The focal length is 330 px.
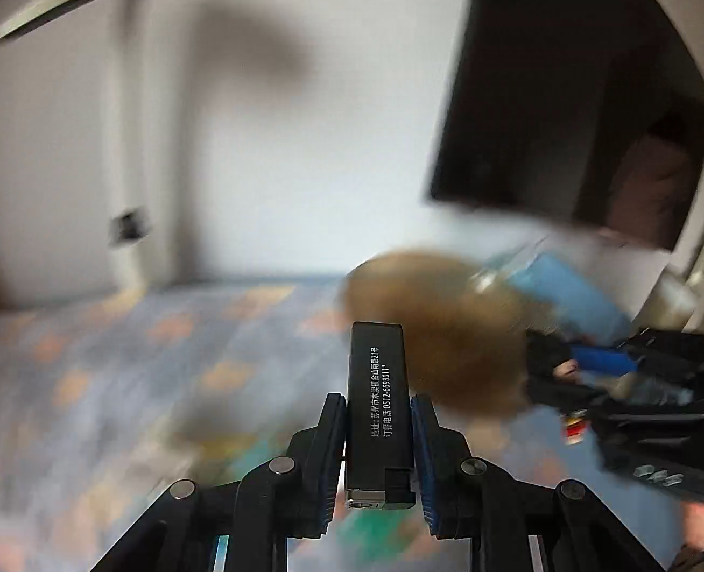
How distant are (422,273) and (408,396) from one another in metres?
0.343

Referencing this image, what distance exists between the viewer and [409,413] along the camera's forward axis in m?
0.110

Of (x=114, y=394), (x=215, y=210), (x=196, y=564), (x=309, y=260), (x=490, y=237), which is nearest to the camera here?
(x=196, y=564)

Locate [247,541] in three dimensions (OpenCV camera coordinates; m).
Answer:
(-0.022, 0.049, 0.048)

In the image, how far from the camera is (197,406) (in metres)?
0.276

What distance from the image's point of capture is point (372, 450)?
9.9 centimetres

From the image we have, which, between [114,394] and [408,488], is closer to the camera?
[408,488]

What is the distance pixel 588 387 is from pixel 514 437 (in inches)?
6.84

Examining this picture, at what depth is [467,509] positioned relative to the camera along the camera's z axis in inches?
2.38

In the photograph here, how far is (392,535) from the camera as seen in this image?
19.6cm

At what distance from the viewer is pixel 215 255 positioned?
0.429 m

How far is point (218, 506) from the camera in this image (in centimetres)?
6.2

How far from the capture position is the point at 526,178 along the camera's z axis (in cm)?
37.8

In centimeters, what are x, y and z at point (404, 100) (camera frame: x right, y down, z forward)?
(6.4, -24.5, 38.2)

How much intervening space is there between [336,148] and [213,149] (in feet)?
0.507

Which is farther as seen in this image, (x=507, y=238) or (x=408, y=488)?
(x=507, y=238)

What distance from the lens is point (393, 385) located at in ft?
0.394

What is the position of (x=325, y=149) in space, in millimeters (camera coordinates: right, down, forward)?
(-36, -174, 396)

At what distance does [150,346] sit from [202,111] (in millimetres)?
270

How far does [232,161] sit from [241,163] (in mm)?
13

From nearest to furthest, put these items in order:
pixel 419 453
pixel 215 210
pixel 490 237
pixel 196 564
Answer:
pixel 196 564 → pixel 419 453 → pixel 215 210 → pixel 490 237

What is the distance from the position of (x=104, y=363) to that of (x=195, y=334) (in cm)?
11.4

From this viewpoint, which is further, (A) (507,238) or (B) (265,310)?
(A) (507,238)
